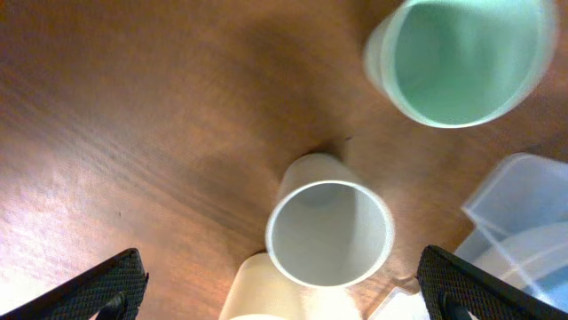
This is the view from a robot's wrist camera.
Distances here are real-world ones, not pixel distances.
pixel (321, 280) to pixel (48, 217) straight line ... 259mm
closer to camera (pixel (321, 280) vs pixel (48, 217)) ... pixel (321, 280)
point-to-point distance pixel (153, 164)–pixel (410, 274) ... 266mm
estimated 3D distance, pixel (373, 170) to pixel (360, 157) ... 16mm
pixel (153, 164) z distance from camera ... 248mm
